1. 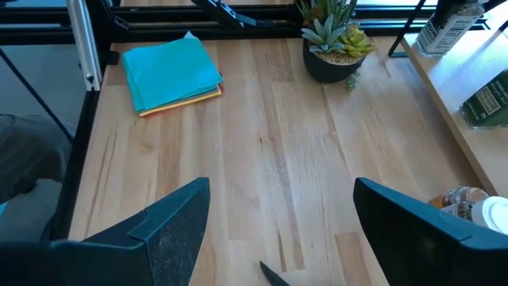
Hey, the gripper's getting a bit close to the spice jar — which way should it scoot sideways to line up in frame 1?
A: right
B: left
A: right
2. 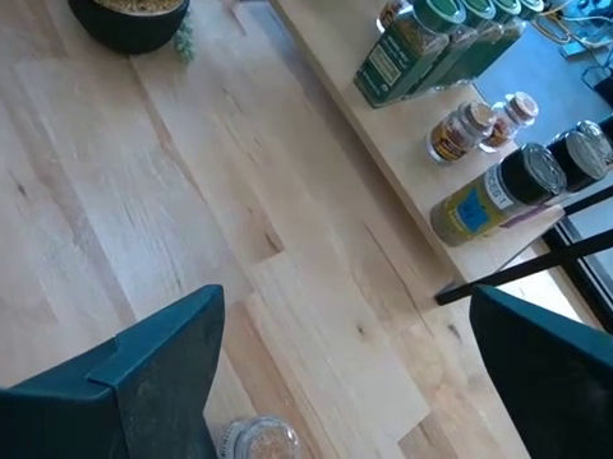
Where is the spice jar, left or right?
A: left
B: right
B: right
